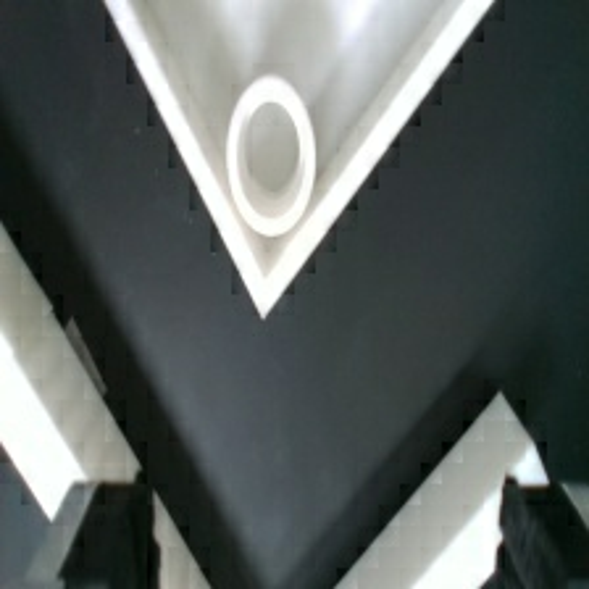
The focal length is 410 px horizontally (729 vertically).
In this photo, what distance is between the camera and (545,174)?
18.8 cm

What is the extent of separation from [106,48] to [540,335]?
209 mm

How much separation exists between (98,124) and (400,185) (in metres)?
0.132

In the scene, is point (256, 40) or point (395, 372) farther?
point (395, 372)

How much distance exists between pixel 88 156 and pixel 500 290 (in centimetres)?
18.9

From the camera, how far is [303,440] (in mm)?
203

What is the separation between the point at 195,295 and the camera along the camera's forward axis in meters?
0.190

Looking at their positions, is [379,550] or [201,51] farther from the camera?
[379,550]

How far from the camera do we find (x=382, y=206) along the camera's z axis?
0.614 feet

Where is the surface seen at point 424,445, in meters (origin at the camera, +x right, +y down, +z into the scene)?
(0.063, 0.044, 0.207)

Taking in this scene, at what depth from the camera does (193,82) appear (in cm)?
17.3

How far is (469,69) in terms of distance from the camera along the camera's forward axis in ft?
0.588

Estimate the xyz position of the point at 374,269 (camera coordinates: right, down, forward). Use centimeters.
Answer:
(3.5, -0.5, 19.2)

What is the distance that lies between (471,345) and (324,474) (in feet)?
0.261

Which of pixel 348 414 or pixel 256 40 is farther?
pixel 348 414

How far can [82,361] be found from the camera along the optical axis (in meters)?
0.192

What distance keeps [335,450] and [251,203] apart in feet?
0.286

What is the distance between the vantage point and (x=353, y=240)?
18.9cm

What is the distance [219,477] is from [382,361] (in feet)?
0.281

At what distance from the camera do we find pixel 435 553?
0.182m

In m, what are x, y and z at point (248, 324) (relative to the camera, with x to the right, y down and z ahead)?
(-0.023, 0.009, 0.193)
